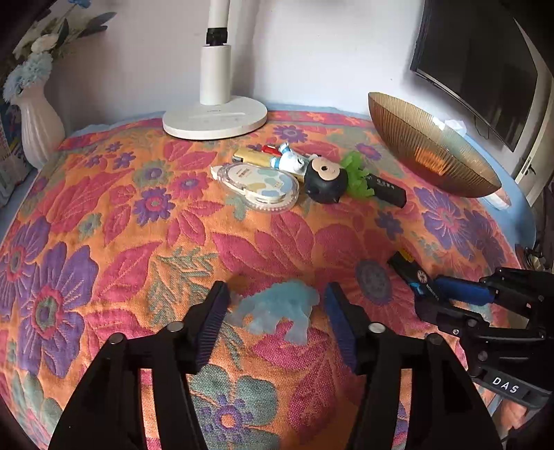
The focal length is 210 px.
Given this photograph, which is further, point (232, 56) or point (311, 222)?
point (232, 56)

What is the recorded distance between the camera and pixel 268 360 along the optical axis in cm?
10.0

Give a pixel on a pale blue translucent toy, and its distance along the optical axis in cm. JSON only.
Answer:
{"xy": [277, 311], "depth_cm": 12.0}

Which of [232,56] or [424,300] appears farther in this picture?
[232,56]

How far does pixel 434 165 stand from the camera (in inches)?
7.48

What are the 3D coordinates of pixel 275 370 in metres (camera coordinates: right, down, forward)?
(0.001, 0.075, 0.097)

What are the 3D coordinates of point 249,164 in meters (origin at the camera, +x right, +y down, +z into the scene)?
(-0.023, -0.060, 0.184)

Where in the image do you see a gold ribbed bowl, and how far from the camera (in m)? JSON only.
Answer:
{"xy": [426, 148], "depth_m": 0.184}

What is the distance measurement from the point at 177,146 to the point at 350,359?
0.260 meters

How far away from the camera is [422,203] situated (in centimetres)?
21.0

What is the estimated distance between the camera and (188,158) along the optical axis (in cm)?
20.8

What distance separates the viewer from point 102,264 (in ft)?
0.387

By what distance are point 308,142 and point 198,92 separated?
24.8 centimetres

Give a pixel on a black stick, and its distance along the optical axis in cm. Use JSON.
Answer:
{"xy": [386, 188], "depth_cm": 19.7}

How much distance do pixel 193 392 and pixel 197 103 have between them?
1.191ft

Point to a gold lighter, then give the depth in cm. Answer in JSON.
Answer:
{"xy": [249, 157], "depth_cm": 20.0}

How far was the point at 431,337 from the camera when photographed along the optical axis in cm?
6.0

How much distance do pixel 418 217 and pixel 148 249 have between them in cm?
25.5

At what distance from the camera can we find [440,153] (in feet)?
0.560

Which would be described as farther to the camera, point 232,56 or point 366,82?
point 366,82

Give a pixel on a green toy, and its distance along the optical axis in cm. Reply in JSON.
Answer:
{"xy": [357, 173], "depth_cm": 18.6}

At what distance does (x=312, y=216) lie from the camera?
0.173 metres

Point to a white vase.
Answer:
[38,125]
